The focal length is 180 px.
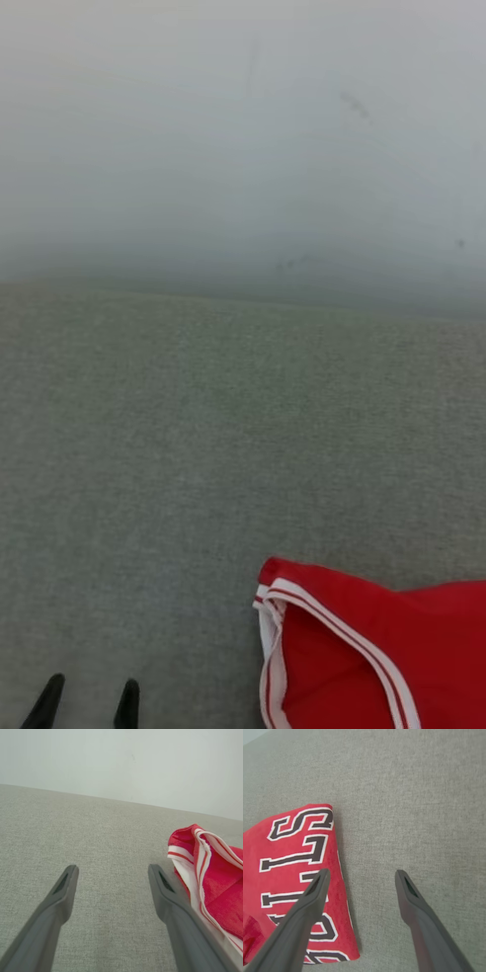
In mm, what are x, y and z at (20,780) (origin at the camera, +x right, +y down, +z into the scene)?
(-370, -256, 600)

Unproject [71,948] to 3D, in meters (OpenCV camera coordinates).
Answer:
(-0.043, 0.083, 0.149)

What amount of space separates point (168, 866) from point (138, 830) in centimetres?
8.7

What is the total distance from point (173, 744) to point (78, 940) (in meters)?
0.669

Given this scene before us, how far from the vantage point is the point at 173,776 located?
26.53 inches

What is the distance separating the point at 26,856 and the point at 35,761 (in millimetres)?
515

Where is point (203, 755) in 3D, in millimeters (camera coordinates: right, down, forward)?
(300, -348, 641)

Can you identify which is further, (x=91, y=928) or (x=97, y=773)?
(x=97, y=773)

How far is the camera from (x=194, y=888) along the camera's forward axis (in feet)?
0.566

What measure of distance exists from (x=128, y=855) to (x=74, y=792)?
50.5 cm

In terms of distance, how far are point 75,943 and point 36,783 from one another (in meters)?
0.626

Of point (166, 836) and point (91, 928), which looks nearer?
point (91, 928)

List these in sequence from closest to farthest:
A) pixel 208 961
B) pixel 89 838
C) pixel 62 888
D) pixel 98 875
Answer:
1. pixel 208 961
2. pixel 62 888
3. pixel 98 875
4. pixel 89 838

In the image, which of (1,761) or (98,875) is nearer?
(98,875)

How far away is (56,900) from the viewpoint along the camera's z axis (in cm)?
7.4

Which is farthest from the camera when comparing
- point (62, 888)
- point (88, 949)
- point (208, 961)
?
point (88, 949)

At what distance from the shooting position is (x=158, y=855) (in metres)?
0.256

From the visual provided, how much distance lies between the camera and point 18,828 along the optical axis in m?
0.241

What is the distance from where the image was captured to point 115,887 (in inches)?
7.74

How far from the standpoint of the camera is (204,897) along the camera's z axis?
17.0 centimetres

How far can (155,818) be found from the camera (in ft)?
1.162

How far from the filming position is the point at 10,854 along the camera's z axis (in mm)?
199

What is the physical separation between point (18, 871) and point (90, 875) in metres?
0.079
